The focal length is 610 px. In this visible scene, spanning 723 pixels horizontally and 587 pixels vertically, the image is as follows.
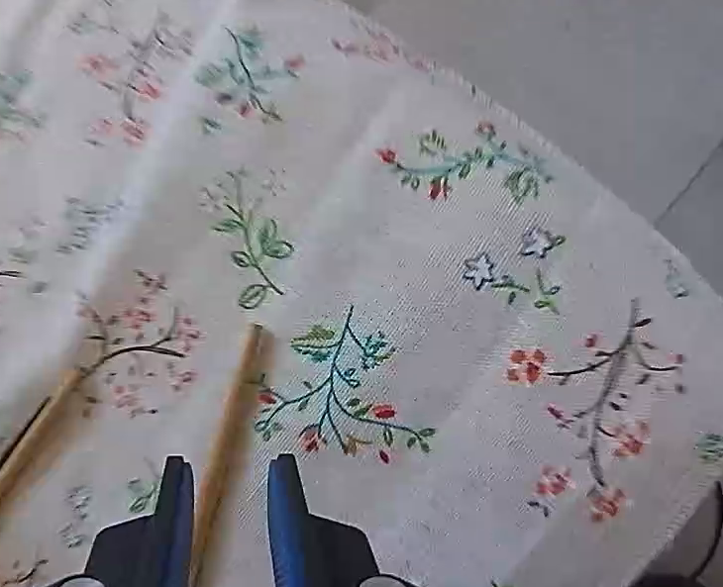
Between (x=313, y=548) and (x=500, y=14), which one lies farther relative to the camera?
(x=500, y=14)

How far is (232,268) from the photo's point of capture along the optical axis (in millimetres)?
193

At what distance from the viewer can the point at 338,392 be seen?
176 millimetres

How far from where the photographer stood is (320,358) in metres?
0.179

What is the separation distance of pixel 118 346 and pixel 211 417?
1.73 inches

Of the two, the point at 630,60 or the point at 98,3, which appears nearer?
the point at 98,3

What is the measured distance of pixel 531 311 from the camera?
0.167 m

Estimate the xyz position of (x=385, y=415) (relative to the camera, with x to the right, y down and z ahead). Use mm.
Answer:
(7, 34, 171)

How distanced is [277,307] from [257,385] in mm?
25

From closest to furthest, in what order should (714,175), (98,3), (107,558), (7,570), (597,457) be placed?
(107,558) → (597,457) → (7,570) → (98,3) → (714,175)

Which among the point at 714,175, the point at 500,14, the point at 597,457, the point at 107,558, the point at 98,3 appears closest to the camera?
the point at 107,558

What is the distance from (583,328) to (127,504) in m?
0.155

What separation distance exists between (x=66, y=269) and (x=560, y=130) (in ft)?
1.224

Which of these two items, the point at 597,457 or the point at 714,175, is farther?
the point at 714,175

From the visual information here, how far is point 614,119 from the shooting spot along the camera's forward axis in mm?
434

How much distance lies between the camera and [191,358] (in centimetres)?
19.1

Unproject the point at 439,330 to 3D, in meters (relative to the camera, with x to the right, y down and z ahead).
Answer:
(0.022, 0.010, 0.172)

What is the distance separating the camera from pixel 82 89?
0.224 m

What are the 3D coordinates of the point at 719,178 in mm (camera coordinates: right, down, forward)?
(280, -89, 406)

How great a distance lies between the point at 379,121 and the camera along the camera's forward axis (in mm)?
188

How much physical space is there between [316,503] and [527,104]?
37.9cm

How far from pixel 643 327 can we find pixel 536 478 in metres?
0.051

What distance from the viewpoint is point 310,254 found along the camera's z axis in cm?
18.7
